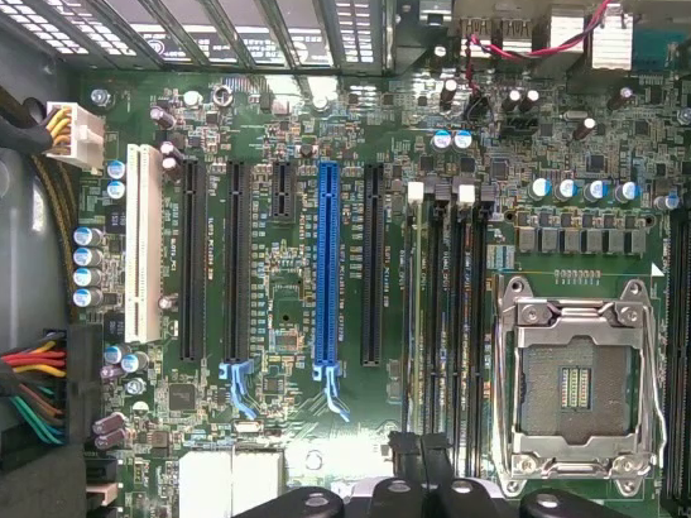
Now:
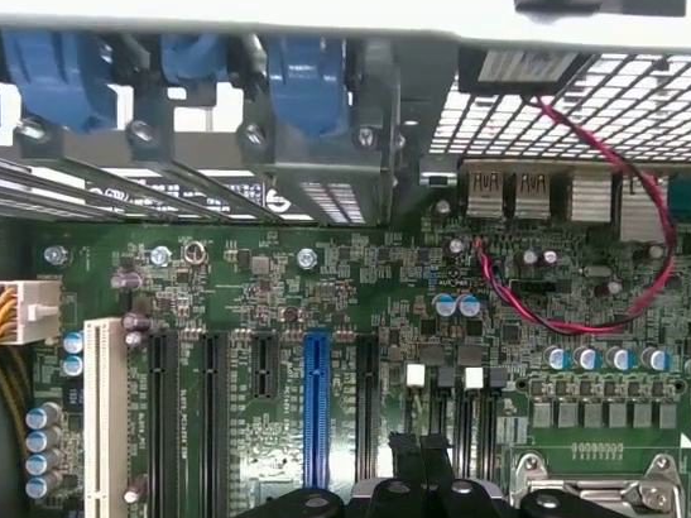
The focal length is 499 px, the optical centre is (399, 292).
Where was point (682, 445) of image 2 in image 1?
[653, 273]
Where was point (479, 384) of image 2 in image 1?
[471, 199]
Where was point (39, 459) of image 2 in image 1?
[85, 272]
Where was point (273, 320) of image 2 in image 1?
[291, 156]
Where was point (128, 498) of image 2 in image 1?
[162, 304]
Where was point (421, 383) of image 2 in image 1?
[420, 199]
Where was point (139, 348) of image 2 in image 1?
[172, 180]
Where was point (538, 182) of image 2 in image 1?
[522, 28]
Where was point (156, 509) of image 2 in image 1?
[185, 321]
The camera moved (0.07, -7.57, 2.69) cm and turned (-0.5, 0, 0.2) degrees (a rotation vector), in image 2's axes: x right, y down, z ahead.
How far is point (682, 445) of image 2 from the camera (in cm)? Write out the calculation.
Match in image 1: (653, 273)
Lens distortion: small
With the camera's turn undone = (653, 273) rotated by (0.5, 0, -0.2) degrees = (653, 268)
Shift in y = 268 - 445 = -177 px
Pixels from centre = 268 - 292 = -24 px
Depth = (focal length · move down - pixels from centre · move ahead) / shift = (499 · (-7.57) - (-24) · 2.69) / (-177) = (-3777.43 - (-64.56)) / (-177) = -3712.87 / (-177) = 21.0 cm
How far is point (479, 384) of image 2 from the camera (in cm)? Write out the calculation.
Match in image 1: (471, 199)
Lens distortion: small
With the camera's turn undone = (471, 199) rotated by (0.5, 0, -0.2) degrees = (471, 194)
Shift in y = 194 - 384 = -190 px
Pixels from centre = 194 - 292 = -98 px
Depth = (focal length · move down - pixels from centre · move ahead) / shift = (499 · (-7.57) - (-98) · 2.69) / (-190) = (-3777.43 - (-263.62)) / (-190) = -3513.81 / (-190) = 18.5 cm
